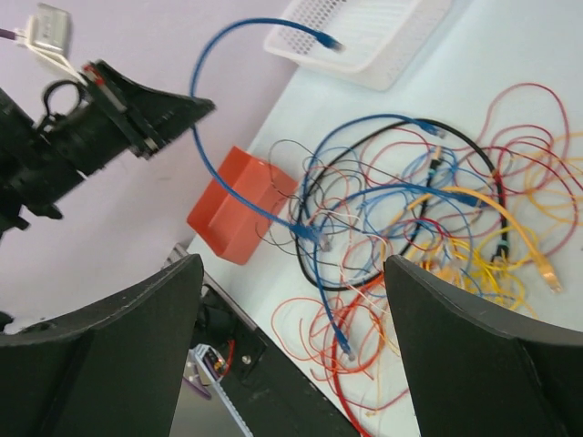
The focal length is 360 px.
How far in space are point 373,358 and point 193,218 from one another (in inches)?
19.14

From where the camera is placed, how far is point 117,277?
0.805 metres

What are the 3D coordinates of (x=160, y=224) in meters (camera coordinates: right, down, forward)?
(-0.312, 0.008, 0.824)

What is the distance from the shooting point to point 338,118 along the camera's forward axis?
67.9 cm

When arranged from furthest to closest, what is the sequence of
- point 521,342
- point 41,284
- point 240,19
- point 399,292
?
point 240,19 → point 41,284 → point 399,292 → point 521,342

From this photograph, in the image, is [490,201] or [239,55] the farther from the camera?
[239,55]

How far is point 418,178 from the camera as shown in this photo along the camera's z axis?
51.8cm

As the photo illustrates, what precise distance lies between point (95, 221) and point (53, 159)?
1.474 ft

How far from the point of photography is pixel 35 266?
0.696 m

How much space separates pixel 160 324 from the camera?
10.3cm

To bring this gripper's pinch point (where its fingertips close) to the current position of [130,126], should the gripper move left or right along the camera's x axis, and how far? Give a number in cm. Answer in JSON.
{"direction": "left", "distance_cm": 16.1}

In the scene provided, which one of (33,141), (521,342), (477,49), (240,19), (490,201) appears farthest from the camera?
(240,19)

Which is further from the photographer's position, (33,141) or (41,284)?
(41,284)

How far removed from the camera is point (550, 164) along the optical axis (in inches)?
16.27

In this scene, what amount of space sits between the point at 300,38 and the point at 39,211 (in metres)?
0.658

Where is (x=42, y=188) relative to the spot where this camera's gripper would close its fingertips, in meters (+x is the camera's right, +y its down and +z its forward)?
(-0.238, -0.047, 0.183)

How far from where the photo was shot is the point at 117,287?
2.673 feet

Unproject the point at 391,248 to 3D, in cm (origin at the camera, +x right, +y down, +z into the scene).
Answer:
(13.4, 3.8, 50.0)

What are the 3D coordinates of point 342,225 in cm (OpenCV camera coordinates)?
(7.6, 0.7, 57.1)

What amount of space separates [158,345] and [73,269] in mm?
773

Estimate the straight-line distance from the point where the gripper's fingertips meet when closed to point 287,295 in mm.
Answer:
450

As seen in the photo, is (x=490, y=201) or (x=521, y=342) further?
(x=490, y=201)

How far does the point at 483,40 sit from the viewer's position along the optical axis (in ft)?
1.781

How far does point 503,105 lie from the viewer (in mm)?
481

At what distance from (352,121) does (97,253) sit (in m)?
0.597

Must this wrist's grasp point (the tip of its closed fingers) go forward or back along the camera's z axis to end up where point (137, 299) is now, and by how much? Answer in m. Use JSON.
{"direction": "back", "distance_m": 0.056}

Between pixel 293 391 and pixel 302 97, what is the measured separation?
0.584m
